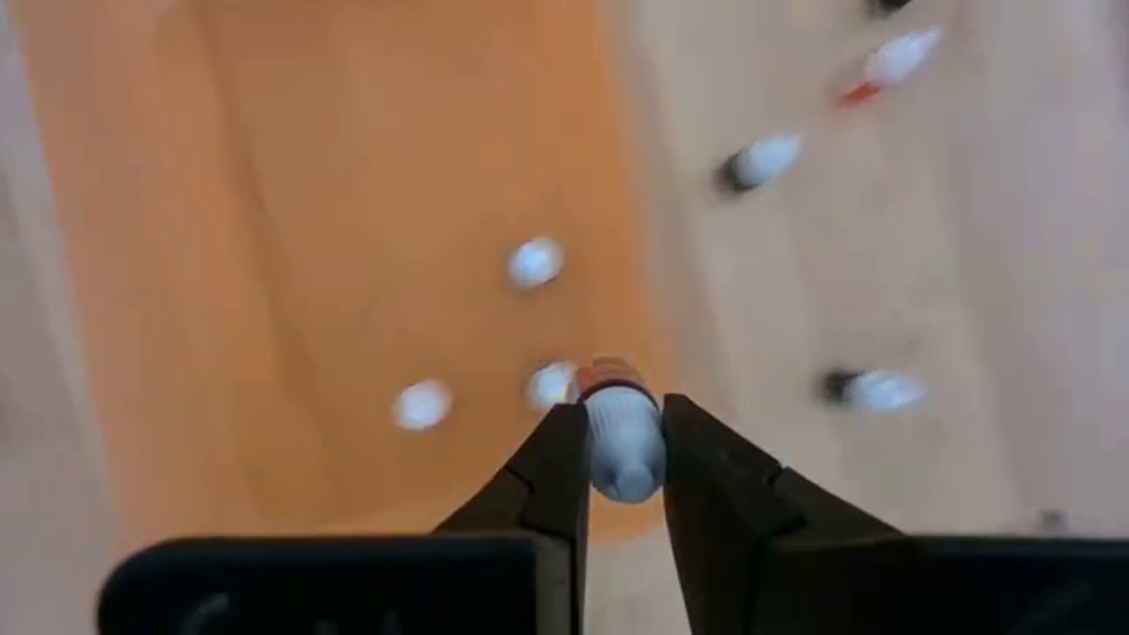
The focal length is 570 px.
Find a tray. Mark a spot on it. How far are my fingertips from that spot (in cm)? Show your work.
Where the fingertips would meet: pixel (623, 418), depth ~ 10.9 cm
Tray: pixel (388, 212), depth ~ 24.4 cm
Forward = object depth - fingertip depth = 24.4 - 10.9 = 13.5 cm
Right of the fingertips ~ -8.7 cm
Down from the fingertips ~ -6.5 cm
Distance = sqrt(forward**2 + right**2 + down**2) = sqrt(13.5**2 + (-8.7)**2 + (-6.5)**2) = 17.3 cm
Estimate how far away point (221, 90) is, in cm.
23.0
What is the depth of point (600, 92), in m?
0.26
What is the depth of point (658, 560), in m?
0.27
